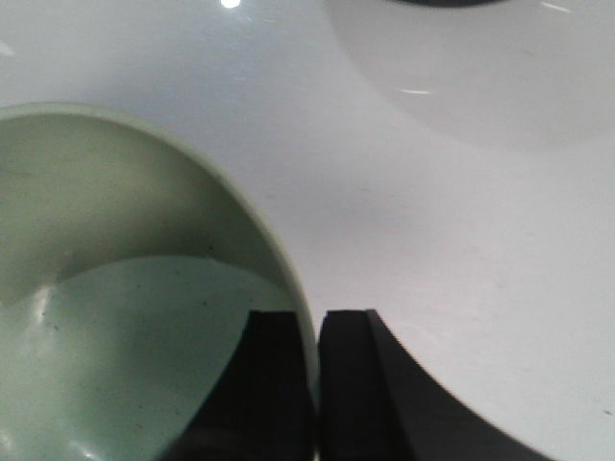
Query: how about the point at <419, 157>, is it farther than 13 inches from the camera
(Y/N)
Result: N
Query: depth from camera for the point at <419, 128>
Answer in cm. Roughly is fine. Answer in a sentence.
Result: Relative to the camera, the point at <419, 128> sits at a depth of 23 centimetres.
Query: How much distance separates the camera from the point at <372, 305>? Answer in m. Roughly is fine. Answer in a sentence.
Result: Looking through the camera, the point at <372, 305> is about 0.23 metres away.
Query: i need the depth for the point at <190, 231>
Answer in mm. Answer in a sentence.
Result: The camera sees the point at <190, 231> at a depth of 165 millimetres.
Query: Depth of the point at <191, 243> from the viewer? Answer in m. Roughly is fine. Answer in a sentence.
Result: Measured from the camera, the point at <191, 243> is 0.17 metres away.
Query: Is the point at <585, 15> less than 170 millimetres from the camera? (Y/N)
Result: N
